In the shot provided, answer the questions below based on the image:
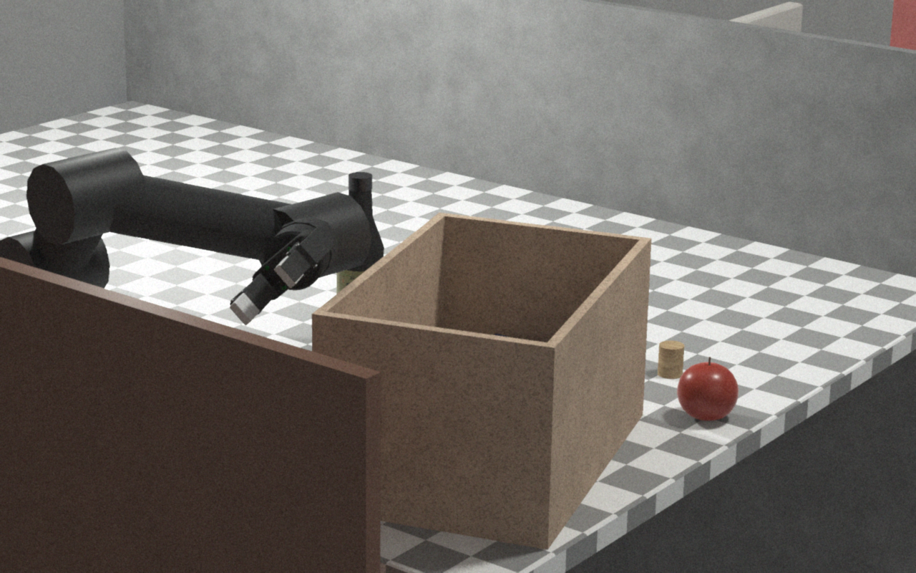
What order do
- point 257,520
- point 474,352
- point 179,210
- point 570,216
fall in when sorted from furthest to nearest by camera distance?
point 570,216 > point 179,210 > point 474,352 > point 257,520

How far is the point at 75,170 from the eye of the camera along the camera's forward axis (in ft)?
7.557

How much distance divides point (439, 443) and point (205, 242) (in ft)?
1.443

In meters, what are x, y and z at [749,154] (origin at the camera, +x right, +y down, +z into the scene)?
(0.432, -0.195, 3.038)

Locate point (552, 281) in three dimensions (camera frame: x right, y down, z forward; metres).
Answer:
(0.111, -0.005, 2.405)

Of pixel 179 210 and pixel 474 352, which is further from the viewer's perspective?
pixel 179 210

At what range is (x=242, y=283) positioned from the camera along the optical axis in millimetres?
2852

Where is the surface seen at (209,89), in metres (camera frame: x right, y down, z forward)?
(-0.447, -0.353, 3.685)

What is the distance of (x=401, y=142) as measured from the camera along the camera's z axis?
3.442 meters

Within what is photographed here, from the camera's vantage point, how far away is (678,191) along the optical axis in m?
3.130

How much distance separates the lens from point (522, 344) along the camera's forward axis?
6.661ft

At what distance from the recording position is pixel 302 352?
1.801 metres

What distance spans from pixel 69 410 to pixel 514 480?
45.0 centimetres

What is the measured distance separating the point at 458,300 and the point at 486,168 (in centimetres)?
91.7

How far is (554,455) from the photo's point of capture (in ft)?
6.787

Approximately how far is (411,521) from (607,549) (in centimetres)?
130.8

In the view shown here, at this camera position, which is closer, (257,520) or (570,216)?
(257,520)

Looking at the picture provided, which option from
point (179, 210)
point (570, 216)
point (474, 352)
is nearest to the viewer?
point (474, 352)

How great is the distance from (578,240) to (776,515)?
3.153 ft

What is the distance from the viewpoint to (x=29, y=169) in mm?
3373

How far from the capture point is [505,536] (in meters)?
2.104

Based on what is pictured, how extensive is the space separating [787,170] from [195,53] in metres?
1.195

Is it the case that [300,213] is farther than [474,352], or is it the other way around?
[300,213]
